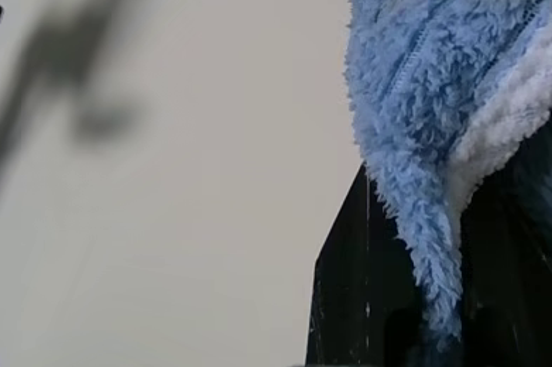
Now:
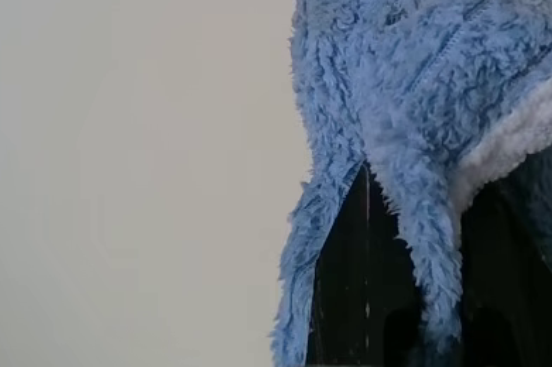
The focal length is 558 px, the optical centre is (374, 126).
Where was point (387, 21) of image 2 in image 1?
moved
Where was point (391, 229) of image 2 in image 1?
on the gripper
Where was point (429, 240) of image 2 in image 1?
moved
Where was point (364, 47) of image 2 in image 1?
moved
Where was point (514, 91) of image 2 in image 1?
moved
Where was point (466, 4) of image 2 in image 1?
moved
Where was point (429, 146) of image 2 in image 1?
moved
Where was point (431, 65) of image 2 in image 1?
moved
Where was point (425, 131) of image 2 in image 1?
moved
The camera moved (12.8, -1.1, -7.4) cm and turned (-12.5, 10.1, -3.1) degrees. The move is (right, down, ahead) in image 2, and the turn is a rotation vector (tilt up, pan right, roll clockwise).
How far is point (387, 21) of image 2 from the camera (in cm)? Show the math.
Match in image 1: it moved, so can't triangulate
Depth ≈ 11.2 cm
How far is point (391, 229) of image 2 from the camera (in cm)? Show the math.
Match in image 1: it moves with the camera, so can't triangulate
Depth ≈ 9.1 cm
